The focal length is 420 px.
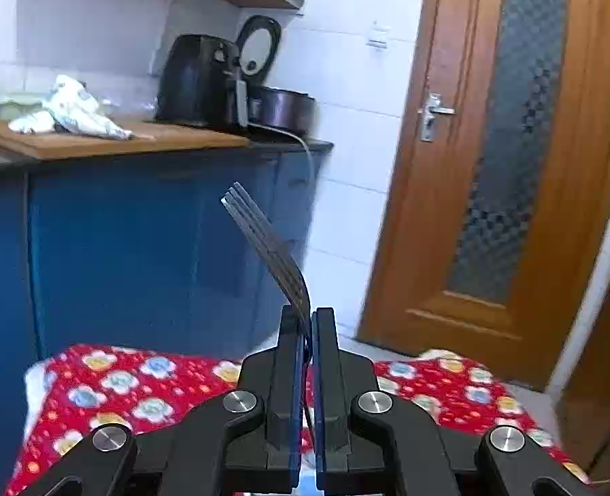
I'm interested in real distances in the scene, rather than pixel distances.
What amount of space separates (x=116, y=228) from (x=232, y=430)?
0.742 metres

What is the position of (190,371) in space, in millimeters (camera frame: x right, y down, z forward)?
(-136, 149, 475)

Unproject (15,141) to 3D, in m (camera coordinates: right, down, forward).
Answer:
(-0.448, -0.153, 0.520)

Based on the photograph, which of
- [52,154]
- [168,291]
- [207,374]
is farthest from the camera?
[168,291]

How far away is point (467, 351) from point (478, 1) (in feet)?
4.459

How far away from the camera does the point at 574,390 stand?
4.131 feet

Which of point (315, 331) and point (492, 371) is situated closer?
point (315, 331)

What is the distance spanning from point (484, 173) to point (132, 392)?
4.485ft

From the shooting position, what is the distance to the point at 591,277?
1.327m

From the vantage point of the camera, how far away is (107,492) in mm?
55

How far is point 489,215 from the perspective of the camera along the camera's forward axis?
143.7 cm

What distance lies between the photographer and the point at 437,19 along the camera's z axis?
1.320 m

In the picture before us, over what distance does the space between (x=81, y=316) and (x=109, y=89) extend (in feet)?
2.601

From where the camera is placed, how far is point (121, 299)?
2.626 feet

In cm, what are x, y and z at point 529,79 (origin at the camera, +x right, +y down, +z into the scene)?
(80.8, -58.6, 126.3)

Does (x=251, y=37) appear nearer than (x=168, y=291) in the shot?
No

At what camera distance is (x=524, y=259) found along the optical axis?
1427 mm

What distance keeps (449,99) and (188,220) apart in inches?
40.11

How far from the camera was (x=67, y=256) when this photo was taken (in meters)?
0.639

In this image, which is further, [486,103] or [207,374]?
[486,103]

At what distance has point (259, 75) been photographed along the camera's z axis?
62.21 inches

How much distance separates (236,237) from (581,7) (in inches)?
58.00

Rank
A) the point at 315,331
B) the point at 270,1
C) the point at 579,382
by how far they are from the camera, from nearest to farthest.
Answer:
the point at 315,331
the point at 579,382
the point at 270,1
